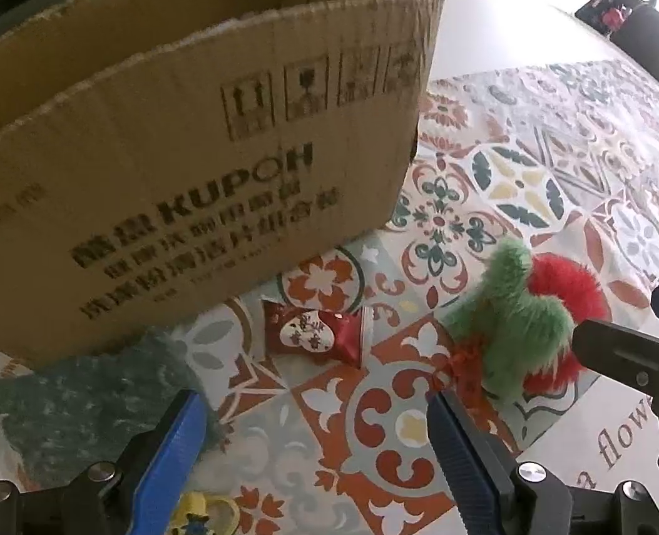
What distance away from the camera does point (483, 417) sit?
188 mm

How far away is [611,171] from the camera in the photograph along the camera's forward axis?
0.302m

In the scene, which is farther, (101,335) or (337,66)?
(101,335)

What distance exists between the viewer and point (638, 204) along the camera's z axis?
0.930 ft

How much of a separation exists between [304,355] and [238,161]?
10.9cm

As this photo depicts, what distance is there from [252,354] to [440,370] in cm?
10.4

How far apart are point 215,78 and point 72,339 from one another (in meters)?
0.137

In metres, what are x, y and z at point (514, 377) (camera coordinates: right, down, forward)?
(0.092, 0.053, 0.170)

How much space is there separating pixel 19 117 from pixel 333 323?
23.2 centimetres

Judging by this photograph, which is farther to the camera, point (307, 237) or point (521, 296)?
point (307, 237)

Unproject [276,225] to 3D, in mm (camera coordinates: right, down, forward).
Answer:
(-24, -20, 178)

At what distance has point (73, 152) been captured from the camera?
0.091m

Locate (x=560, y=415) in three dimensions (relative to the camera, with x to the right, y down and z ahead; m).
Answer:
(0.140, 0.085, 0.188)

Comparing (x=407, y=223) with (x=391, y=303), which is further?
(x=407, y=223)

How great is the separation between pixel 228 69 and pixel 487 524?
13.5 cm

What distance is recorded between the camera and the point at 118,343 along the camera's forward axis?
0.581 ft

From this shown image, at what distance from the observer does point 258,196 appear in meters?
0.155

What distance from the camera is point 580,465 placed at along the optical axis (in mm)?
172

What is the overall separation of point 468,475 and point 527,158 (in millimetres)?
295

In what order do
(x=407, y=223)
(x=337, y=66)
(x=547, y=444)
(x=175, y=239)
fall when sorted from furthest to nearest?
1. (x=407, y=223)
2. (x=547, y=444)
3. (x=175, y=239)
4. (x=337, y=66)

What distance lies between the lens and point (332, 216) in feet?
0.654

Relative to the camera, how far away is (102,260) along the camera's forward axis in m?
0.130

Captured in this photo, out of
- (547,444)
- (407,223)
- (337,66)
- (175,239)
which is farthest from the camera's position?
(407,223)
